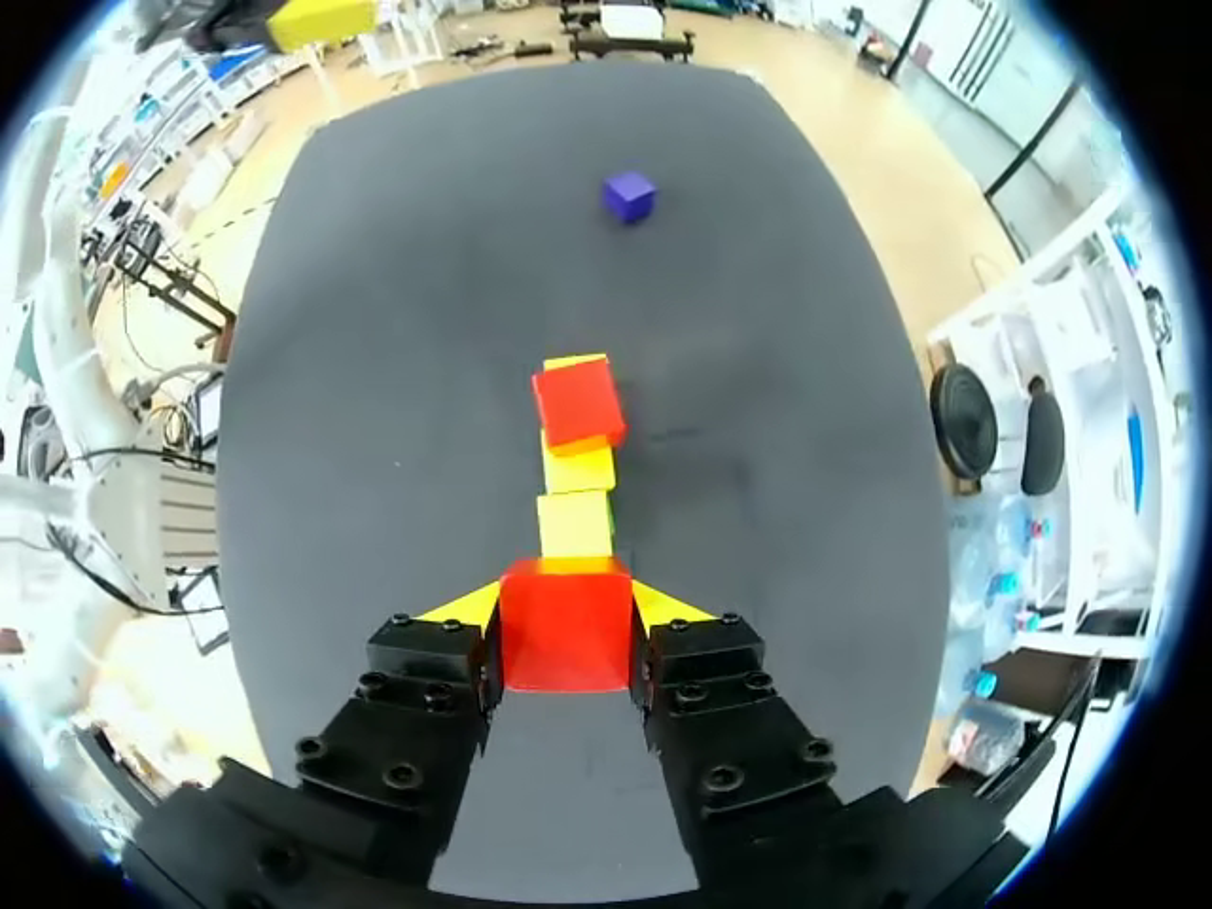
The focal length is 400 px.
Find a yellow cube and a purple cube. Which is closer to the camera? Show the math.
Yellow cube: at (574, 519), depth ≈ 17.0 cm
Purple cube: at (629, 194), depth ≈ 27.6 cm
Comparison: 17.0 < 27.6
Closer: yellow cube
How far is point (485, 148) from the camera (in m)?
0.33
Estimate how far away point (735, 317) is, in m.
0.28
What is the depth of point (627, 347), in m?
0.28
